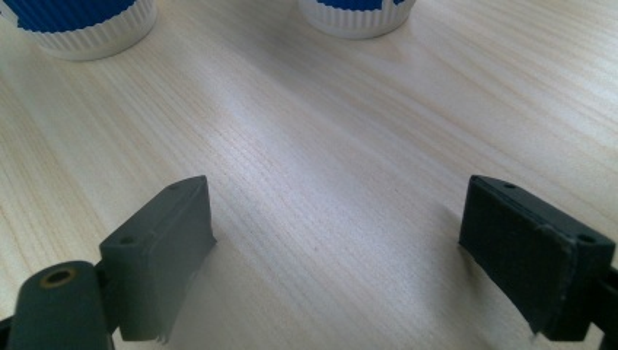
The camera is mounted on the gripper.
Input: Camera distance of point <225, 333>?
Output: 3.5 in.
Input: Point <204, 317> — depth?
Output: 3.6 in.
Input: Has point <300, 146> got more than 9 in of space between it and the camera? Return a boolean.
Output: False
Input: the depth at point <25, 165>?
Output: 4.6 in.
